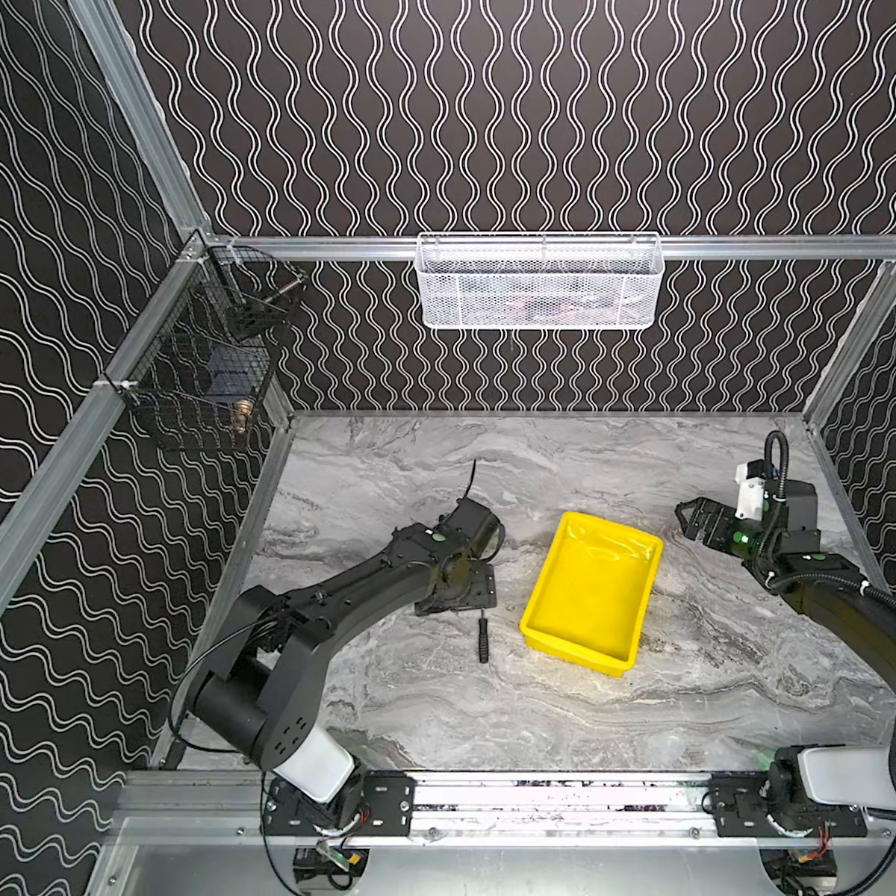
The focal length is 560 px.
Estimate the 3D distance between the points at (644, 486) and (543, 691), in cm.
45.3
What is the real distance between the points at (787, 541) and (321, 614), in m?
0.549
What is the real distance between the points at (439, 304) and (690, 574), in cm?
63.3
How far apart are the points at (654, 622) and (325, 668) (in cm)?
61.2
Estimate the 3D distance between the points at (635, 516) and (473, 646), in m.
0.392
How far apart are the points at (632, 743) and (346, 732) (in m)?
0.422
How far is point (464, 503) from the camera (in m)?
0.739
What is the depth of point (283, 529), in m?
1.045
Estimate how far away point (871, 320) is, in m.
1.041
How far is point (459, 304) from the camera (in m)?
0.900
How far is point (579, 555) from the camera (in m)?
1.004
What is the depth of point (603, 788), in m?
0.785
